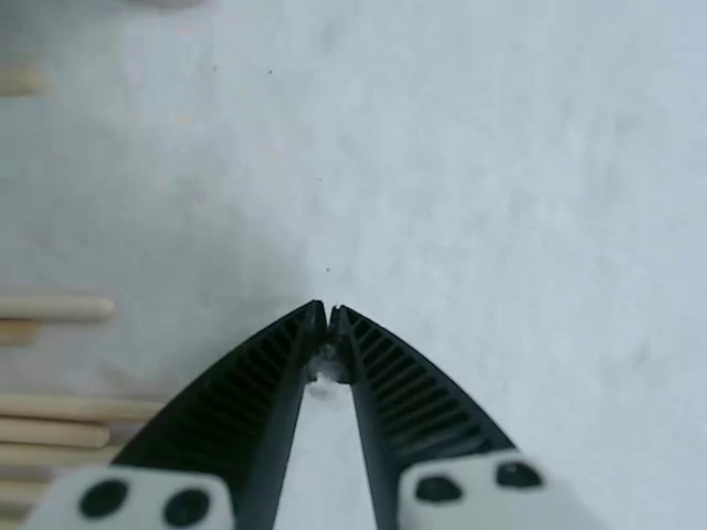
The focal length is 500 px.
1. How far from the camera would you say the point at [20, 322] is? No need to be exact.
16 centimeters
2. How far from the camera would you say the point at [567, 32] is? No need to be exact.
19 centimeters
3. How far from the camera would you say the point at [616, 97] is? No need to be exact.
20 centimeters
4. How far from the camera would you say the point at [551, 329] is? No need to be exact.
19 centimeters
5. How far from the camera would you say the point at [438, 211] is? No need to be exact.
18 centimeters
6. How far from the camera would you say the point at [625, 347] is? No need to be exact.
19 centimeters
